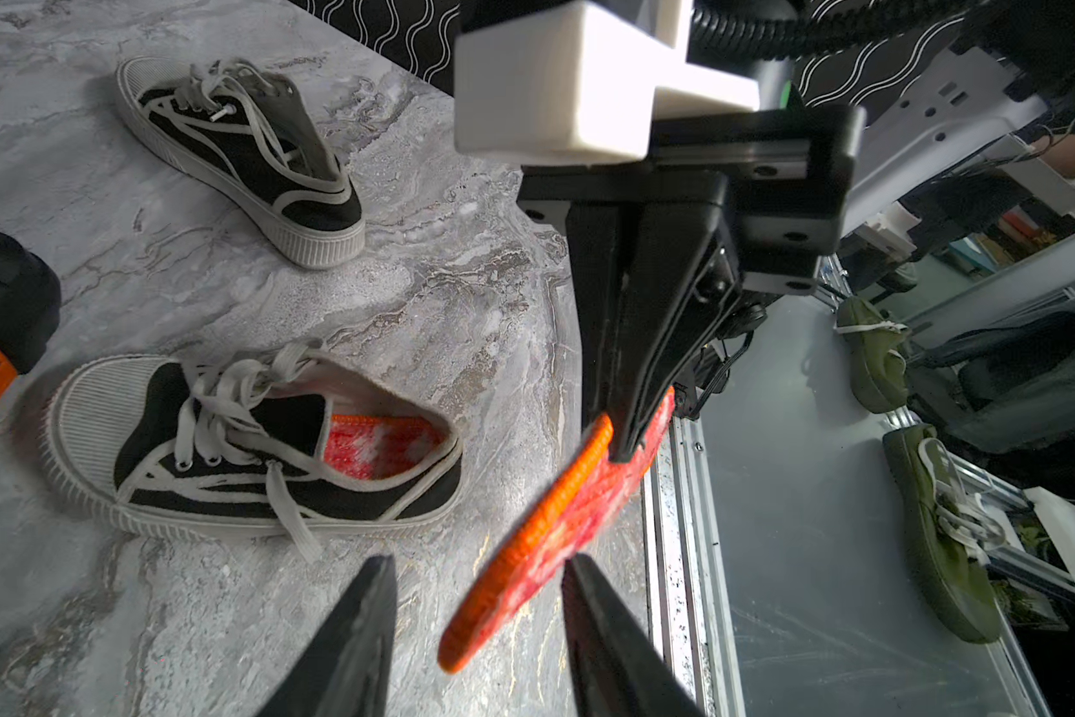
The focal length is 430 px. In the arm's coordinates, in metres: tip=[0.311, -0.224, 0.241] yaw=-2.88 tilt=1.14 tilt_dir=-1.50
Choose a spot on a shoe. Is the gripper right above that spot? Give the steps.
Shoe: at (225, 122)
Spot straight below the gripper: (462, 588)
Offset right in the picture: about -0.155 m
Offset up in the picture: about 0.306 m
Picture right, in the arm's axes = (cos(yaw), sin(yaw)) = (cos(-2.88), sin(-2.88)) = (-0.966, -0.259)
Picture up, in the arm's axes = (-sin(yaw), cos(yaw)) = (0.259, -0.966)
Move = offset right * picture right + offset up * picture up = -0.155 * (-0.966, -0.259) + 0.306 * (0.259, -0.966) = (0.229, -0.255) m
Target = tip + move = (0.311, -0.224) + (0.229, -0.255) = (0.540, -0.479) m
Distance to move = sqrt(0.229^2 + (-0.255)^2) = 0.343 m
Lined up (within 0.02 m)? 0.343 >= 0.02, so no
